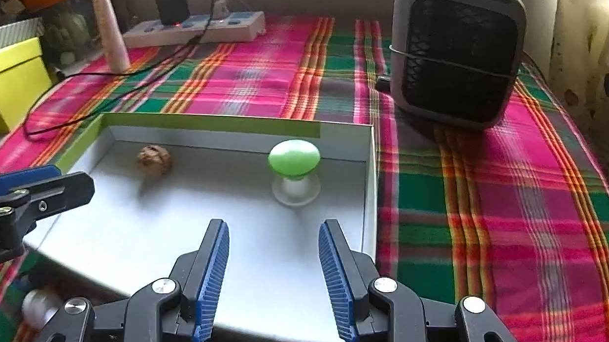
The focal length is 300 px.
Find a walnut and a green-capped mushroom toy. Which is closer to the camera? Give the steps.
Walnut: pixel (153, 158), depth ≈ 21.7 cm
Green-capped mushroom toy: pixel (293, 160), depth ≈ 18.9 cm
Depths: 18.9 < 21.7
Closer: green-capped mushroom toy
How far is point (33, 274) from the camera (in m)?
0.170
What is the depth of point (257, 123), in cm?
22.2
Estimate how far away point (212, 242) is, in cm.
10.0
